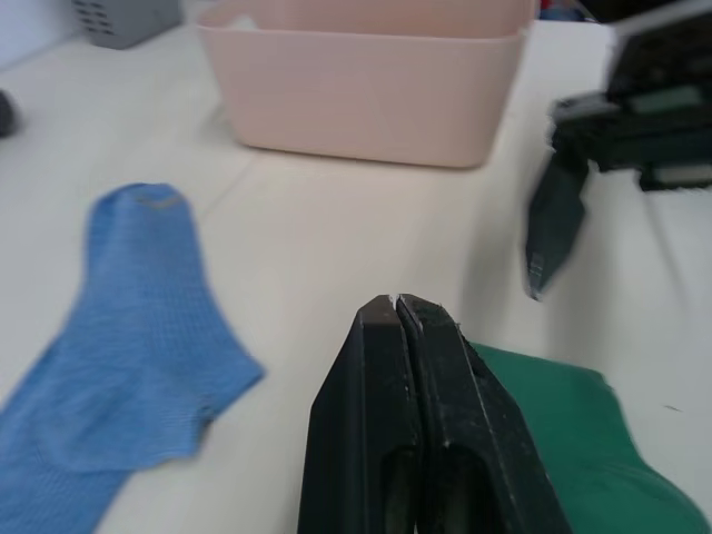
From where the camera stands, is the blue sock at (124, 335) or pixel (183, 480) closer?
Pixel (183, 480).

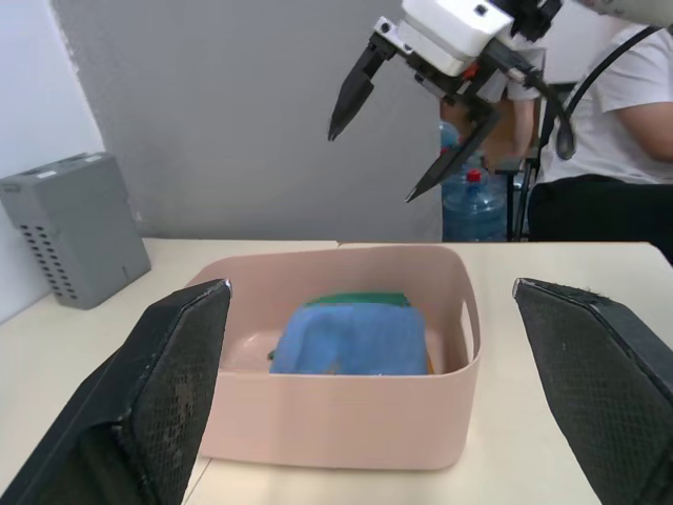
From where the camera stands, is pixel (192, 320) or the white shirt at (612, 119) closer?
Pixel (192, 320).

